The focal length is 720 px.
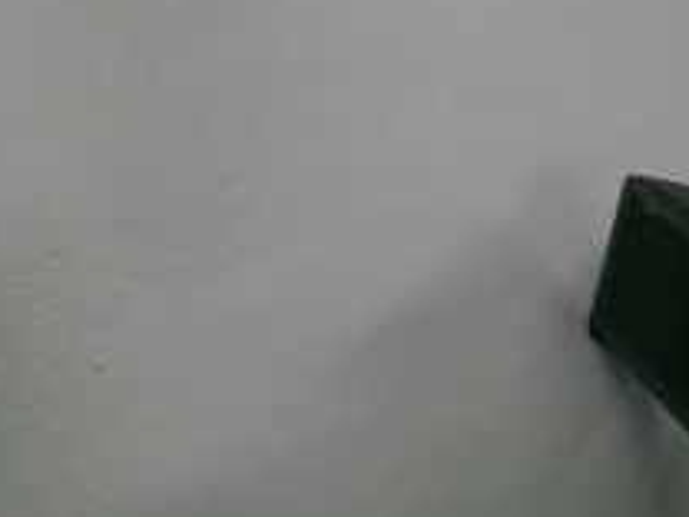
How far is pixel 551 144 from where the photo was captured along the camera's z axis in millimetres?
119

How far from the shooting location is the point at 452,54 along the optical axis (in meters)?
0.122

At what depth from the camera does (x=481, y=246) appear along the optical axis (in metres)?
0.110

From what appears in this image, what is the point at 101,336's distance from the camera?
3.66 inches

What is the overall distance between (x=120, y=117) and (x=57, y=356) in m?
0.038

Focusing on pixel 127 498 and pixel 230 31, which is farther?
pixel 230 31

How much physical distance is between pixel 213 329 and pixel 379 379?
2.3 centimetres

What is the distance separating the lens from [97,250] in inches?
3.83

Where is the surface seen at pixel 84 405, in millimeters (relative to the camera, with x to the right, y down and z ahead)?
(-33, 19, 89)

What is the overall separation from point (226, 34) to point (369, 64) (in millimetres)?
24

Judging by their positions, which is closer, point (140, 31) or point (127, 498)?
point (127, 498)

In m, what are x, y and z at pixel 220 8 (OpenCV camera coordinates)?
(-0.021, -0.042, 0.117)

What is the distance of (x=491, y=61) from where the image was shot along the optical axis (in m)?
0.123

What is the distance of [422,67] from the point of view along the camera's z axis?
0.394ft

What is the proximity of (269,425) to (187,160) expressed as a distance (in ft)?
0.132

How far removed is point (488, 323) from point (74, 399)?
0.057 metres

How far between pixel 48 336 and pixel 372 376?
4.4cm

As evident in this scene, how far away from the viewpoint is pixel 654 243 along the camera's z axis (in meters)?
0.082

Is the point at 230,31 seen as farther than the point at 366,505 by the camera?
Yes

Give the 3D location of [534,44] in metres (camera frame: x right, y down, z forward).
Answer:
(0.031, -0.036, 0.126)

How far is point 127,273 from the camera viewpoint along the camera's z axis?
9.7 cm
